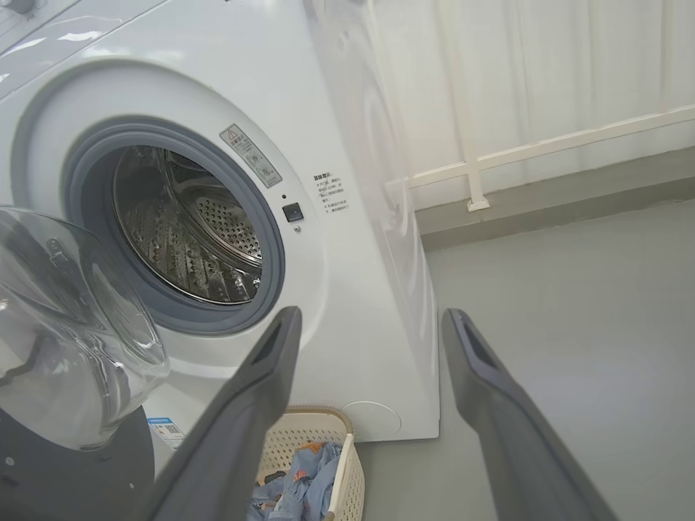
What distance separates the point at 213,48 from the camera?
Around 35 centimeters
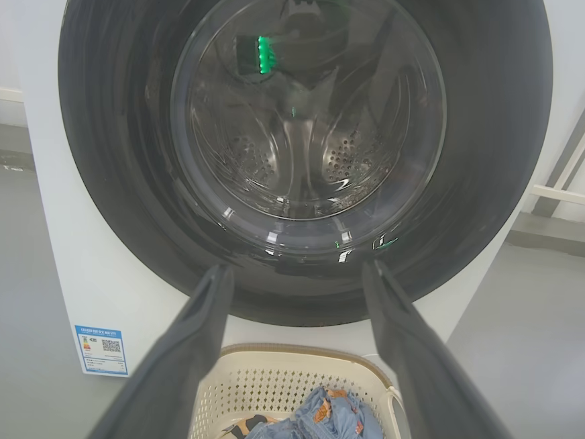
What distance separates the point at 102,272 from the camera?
Around 43 centimeters
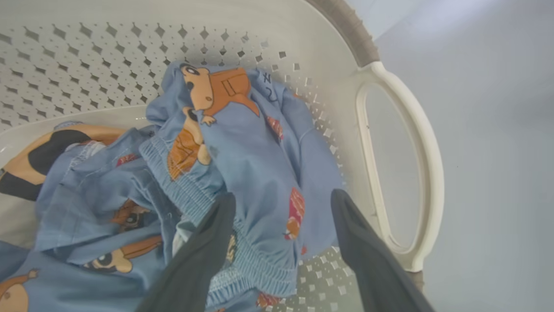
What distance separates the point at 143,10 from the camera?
Around 12 centimeters
